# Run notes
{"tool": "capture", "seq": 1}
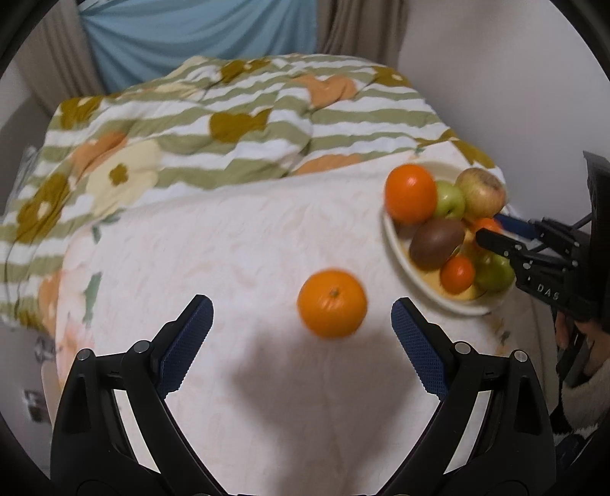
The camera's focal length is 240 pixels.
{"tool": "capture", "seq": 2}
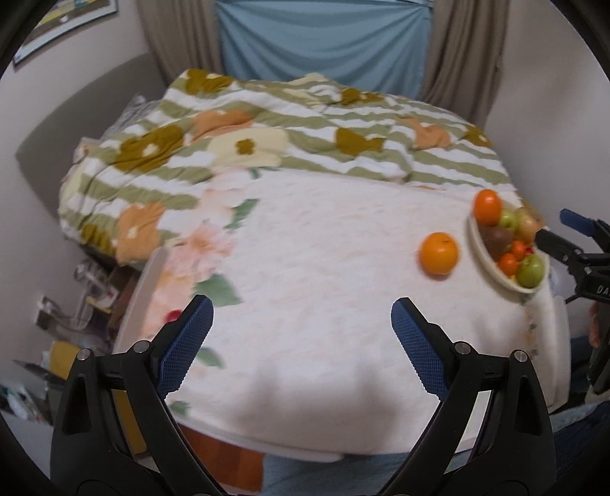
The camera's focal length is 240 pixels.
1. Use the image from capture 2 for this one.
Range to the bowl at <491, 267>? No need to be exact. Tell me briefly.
Around 25 cm.
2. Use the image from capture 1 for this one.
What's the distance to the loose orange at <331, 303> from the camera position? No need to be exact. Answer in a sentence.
It's 17 cm away.
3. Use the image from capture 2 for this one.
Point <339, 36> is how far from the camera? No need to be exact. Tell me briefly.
Looks like 104 cm.
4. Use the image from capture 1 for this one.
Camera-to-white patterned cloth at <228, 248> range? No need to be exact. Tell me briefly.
Estimated at 24 cm.
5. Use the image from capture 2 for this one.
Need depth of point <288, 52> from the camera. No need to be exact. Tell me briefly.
Approximately 116 cm.
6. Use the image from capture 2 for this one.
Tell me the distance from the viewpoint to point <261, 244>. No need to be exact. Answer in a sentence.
I'd estimate 32 cm.
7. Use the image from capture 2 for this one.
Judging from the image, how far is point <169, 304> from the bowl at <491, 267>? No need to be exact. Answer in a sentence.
That's roughly 45 cm.
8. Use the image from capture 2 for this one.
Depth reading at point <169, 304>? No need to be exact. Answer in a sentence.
Point <169, 304> sits about 27 cm away.
